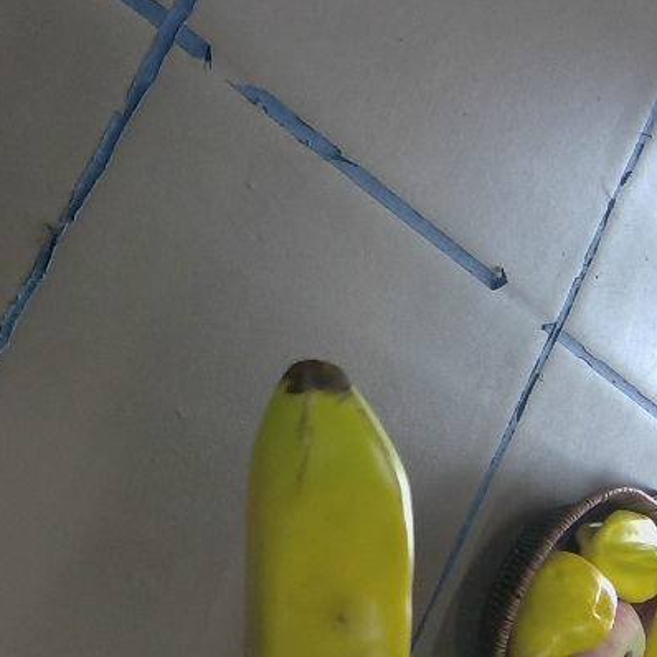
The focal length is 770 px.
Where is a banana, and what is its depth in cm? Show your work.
Location: (329, 499)
Edges: (248, 507), (410, 510)
Size in pixels = √((410 − 248)² + (510 − 507)²) = 162 px
Actual size ≈ 3.0 cm
Distance = focal length × actual size ÷ size in pixels = 770 × 3.0 ÷ 162 = 14.3 cm
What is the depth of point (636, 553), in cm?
61.4
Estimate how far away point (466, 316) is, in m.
0.527
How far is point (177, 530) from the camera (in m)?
0.419
